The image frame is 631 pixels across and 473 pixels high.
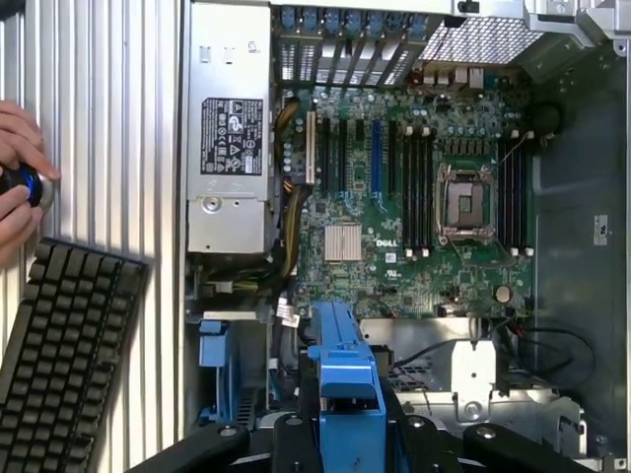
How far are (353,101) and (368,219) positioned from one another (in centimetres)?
14.8

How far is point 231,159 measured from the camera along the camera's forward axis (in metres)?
0.322

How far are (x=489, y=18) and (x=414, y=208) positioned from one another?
0.702ft

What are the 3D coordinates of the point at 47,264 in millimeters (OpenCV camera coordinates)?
(-310, 27, 445)

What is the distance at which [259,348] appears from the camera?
45.5 cm

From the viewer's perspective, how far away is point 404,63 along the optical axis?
0.421 metres

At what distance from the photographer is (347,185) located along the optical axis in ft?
1.569

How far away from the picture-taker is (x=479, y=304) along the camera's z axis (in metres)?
0.492

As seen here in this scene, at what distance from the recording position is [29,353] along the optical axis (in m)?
0.439

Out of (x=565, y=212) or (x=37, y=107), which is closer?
(x=565, y=212)

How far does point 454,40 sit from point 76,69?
1.463ft

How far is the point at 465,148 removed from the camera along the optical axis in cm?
48.6

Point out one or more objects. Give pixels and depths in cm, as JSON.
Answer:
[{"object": "keyboard", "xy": [64, 346], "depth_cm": 44.1}]

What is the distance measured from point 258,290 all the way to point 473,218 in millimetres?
283

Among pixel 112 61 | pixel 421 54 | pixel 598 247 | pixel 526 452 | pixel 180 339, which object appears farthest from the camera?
pixel 112 61

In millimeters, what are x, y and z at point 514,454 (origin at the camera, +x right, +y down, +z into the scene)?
(50, 53, 96)

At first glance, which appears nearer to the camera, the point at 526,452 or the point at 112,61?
the point at 526,452

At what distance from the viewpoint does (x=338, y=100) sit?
479 millimetres
